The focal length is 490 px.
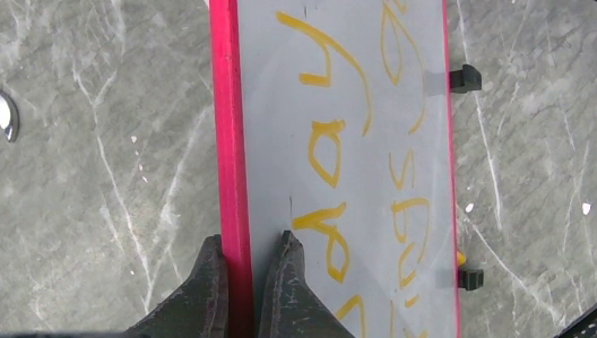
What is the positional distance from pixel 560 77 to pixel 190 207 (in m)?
0.318

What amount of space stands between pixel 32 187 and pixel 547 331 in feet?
1.367

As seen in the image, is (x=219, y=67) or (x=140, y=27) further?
(x=140, y=27)

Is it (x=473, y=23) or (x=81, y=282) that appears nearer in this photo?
(x=81, y=282)

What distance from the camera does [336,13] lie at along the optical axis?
0.184 m

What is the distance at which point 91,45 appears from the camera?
1.119 feet

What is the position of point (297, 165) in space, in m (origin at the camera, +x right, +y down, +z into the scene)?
(0.000, -0.001, 0.150)

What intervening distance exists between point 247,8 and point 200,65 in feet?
0.769

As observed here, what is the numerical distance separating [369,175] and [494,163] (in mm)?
232

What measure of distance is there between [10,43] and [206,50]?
0.439ft

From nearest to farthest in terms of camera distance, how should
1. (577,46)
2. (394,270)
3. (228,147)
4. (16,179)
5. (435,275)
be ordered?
(228,147), (394,270), (435,275), (16,179), (577,46)

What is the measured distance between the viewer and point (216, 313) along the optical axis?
0.282ft

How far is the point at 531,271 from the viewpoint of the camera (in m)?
0.403

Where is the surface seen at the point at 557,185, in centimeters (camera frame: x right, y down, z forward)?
(21.4, 1.4, 41.0)

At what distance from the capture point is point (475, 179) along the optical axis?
0.395 meters

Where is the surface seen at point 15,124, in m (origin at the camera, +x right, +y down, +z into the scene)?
(-0.195, -0.030, 0.328)

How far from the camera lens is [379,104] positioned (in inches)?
8.73

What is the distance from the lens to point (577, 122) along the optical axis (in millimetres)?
416

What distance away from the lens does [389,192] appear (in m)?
0.230

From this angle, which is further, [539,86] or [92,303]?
[539,86]

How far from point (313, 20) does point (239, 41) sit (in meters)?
0.049

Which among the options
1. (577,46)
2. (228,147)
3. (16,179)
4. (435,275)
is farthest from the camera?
(577,46)

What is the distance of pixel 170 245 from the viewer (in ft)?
1.137
